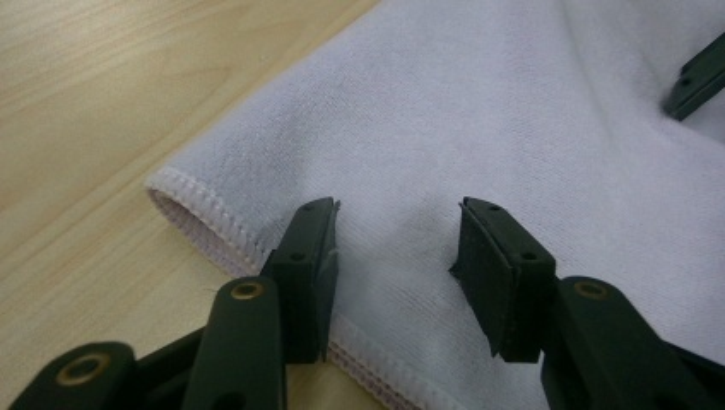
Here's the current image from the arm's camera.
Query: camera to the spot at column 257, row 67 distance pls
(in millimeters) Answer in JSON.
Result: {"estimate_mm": 145}
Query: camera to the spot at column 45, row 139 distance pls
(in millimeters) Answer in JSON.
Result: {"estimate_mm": 117}
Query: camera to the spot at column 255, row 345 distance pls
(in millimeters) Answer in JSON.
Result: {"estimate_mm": 56}
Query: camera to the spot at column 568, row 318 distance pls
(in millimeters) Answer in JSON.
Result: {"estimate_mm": 62}
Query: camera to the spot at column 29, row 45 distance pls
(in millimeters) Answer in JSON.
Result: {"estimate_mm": 131}
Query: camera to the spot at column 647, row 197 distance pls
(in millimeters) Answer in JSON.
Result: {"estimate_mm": 147}
